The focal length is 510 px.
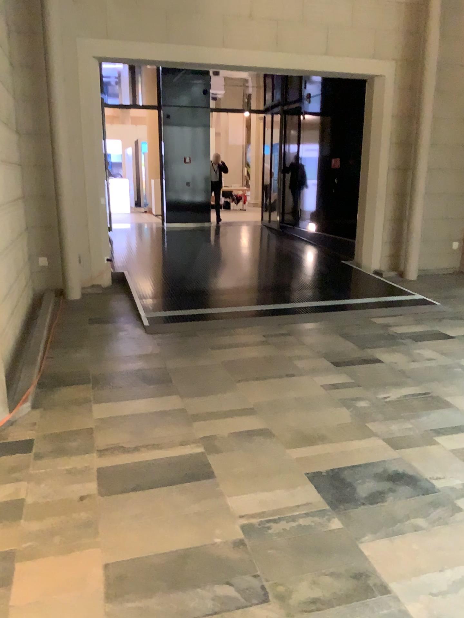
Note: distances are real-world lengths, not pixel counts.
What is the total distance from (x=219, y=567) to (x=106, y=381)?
2.09m

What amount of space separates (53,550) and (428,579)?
1.52 m

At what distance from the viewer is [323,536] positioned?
7.34 feet

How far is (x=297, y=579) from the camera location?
1992 millimetres

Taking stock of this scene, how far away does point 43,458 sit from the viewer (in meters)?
2.85

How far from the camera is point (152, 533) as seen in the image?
7.38ft

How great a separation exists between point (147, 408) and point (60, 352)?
1.34 meters

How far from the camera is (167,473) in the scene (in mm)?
2715

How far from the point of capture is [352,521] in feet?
7.64

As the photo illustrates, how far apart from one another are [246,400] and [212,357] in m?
0.92

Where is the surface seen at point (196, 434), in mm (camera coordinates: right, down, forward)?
(-226, 775, 3125)

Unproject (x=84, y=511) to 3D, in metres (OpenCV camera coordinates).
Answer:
(-0.69, 0.95, 2.40)

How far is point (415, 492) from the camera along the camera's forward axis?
8.30ft

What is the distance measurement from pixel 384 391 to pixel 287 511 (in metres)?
1.63

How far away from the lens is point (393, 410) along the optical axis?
3.44 metres

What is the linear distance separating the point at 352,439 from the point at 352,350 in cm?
166

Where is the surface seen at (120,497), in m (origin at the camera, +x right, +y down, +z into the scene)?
(-0.55, 0.93, 2.50)

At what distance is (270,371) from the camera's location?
4113 millimetres
